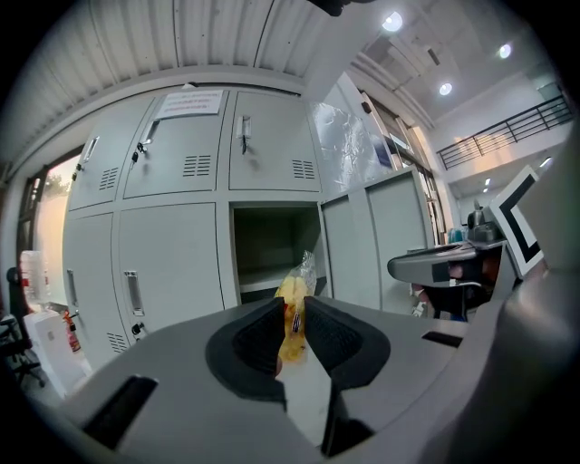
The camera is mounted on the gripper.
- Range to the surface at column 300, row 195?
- 362mm
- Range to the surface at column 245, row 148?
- 317mm
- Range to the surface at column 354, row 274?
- 301mm
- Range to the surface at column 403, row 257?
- 132mm
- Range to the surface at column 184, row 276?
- 239mm
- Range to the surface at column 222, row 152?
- 303mm
